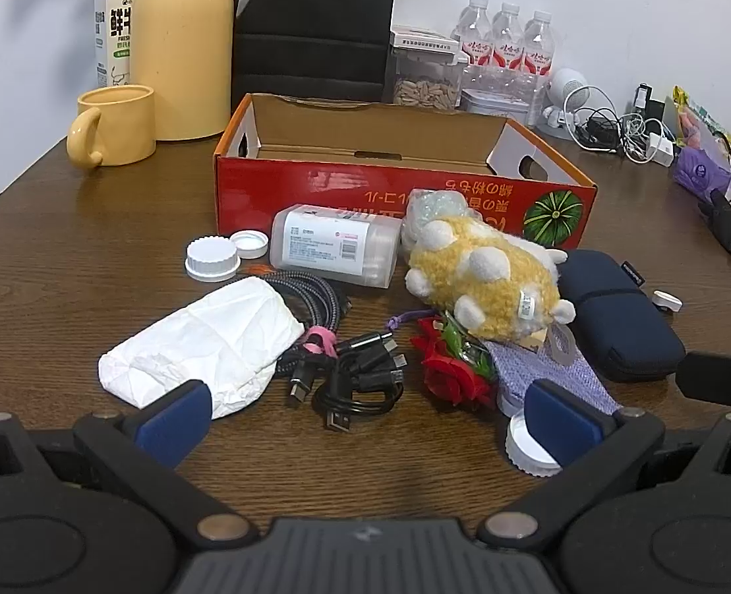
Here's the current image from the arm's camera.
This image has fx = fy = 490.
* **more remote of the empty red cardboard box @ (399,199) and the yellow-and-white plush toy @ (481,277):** The empty red cardboard box
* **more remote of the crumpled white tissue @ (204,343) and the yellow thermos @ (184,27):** The yellow thermos
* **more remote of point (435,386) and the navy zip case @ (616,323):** The navy zip case @ (616,323)
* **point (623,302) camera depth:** 32.5 centimeters
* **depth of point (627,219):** 53.9 centimeters
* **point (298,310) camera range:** 30.3 centimeters
